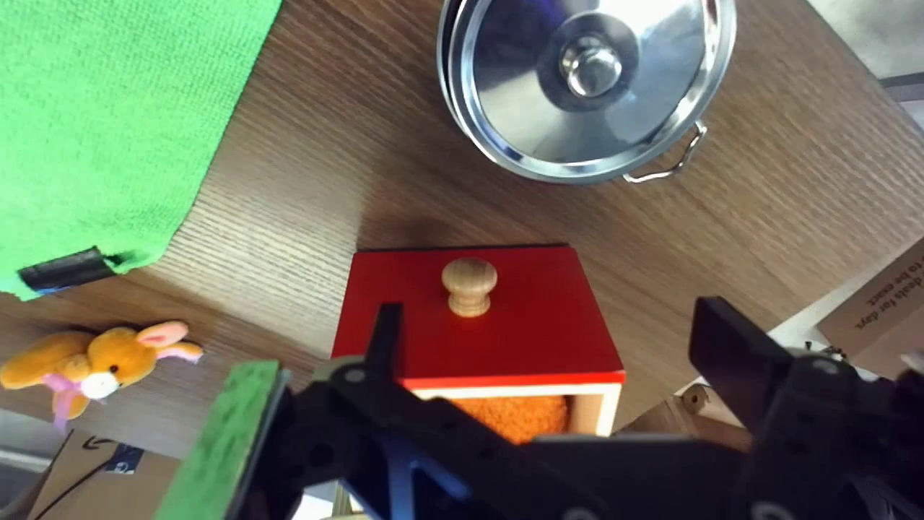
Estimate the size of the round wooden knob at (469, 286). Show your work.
True span ≈ 2.6 cm
Edge pixels: (469, 258), (469, 316)
Span in pixels = 316 − 258 = 58 px
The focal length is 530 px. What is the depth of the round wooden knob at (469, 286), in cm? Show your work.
Distance from the camera = focal length × true span / span in pixels = 530 × 2.6 / 58 = 23.8 cm
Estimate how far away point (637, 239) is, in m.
0.279
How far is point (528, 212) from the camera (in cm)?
26.7
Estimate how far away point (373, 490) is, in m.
0.108
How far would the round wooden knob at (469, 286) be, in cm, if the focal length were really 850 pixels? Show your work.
Distance from the camera = focal length × true span / span in pixels = 850 × 2.6 / 58 = 38.1 cm
